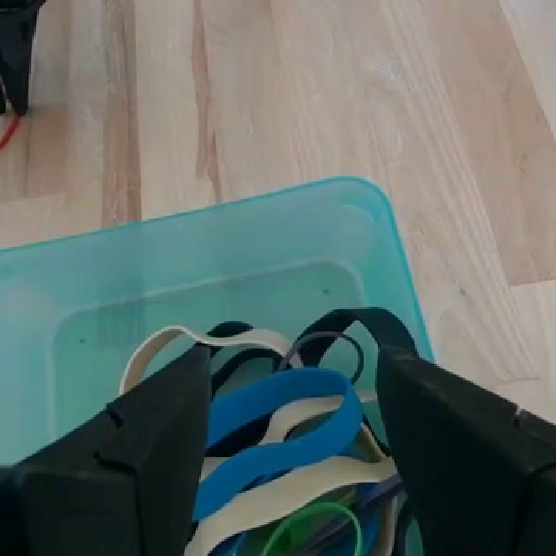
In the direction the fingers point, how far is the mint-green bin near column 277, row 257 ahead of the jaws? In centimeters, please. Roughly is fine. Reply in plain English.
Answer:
16 cm.
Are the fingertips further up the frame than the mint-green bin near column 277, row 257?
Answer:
No.
